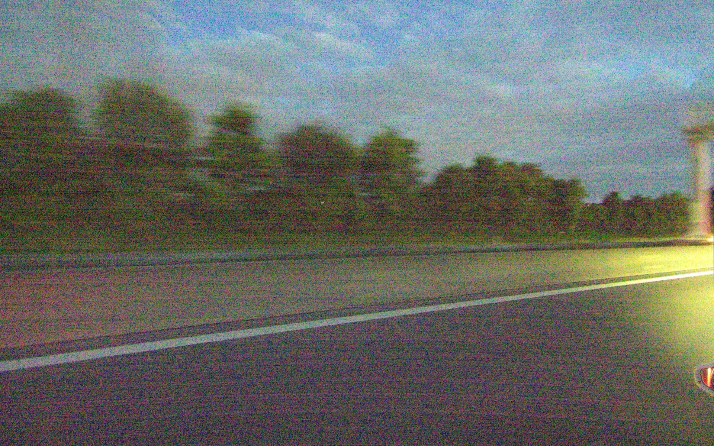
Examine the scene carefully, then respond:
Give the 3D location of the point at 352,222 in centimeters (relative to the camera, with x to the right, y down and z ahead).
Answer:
(-70, -34, 3451)

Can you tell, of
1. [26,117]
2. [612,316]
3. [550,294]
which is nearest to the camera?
[612,316]

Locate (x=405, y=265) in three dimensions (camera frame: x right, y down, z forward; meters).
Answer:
(0.88, 0.74, 7.07)

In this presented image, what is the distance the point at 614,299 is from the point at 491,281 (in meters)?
2.39

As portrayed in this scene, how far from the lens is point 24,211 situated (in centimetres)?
2218

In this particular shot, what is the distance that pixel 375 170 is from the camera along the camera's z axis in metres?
34.5

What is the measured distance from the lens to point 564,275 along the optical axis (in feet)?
31.0

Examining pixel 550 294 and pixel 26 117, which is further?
pixel 26 117

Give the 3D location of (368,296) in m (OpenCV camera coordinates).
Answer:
(0.16, 1.21, 6.48)

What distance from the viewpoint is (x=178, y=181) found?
26.4m

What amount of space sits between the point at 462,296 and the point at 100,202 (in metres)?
26.2

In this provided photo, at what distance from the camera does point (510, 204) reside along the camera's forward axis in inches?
1842

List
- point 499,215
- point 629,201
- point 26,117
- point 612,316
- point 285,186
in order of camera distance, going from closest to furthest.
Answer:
point 612,316
point 26,117
point 285,186
point 499,215
point 629,201

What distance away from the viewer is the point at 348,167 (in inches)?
1274

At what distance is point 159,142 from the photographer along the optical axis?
23.6 meters

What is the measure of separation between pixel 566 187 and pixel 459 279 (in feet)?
169

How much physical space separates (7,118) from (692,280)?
31.8m

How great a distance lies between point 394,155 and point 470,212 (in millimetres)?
13094

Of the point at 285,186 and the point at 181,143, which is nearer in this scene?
the point at 181,143

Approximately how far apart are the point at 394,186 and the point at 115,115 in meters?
31.9

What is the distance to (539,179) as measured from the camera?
159ft

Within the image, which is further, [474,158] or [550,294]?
[474,158]

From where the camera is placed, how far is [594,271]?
33.6 ft
